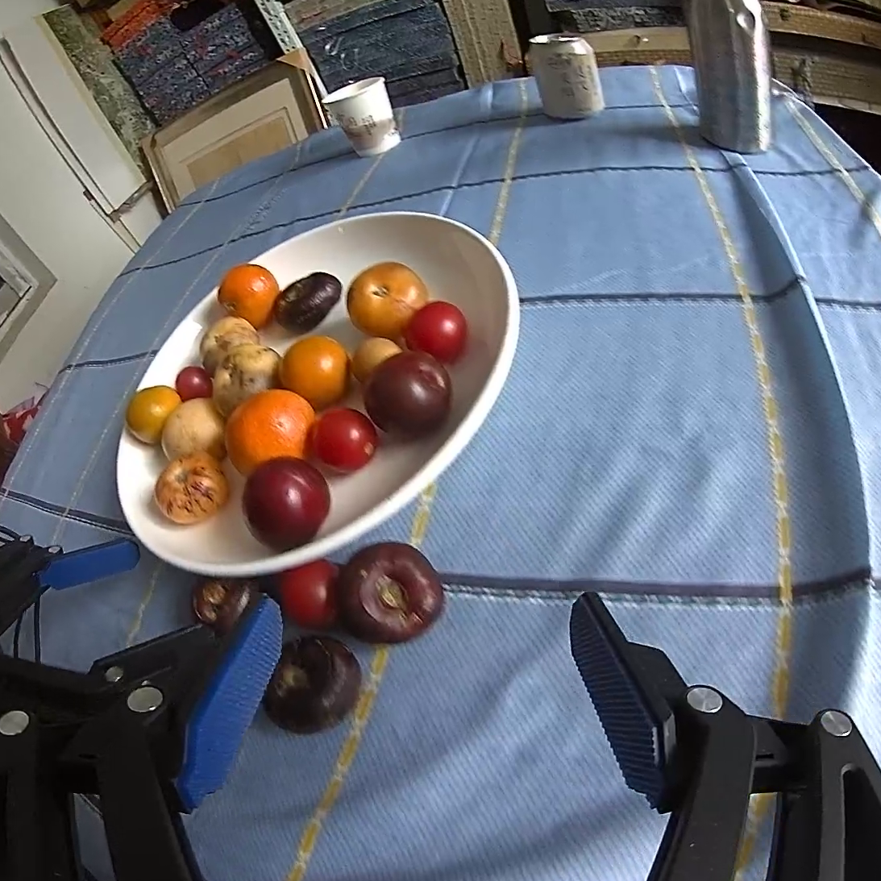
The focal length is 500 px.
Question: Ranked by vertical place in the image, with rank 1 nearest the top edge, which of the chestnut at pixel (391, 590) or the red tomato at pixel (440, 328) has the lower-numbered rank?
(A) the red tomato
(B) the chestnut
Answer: A

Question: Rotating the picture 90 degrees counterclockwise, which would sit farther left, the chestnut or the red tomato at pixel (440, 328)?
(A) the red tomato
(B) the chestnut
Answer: A

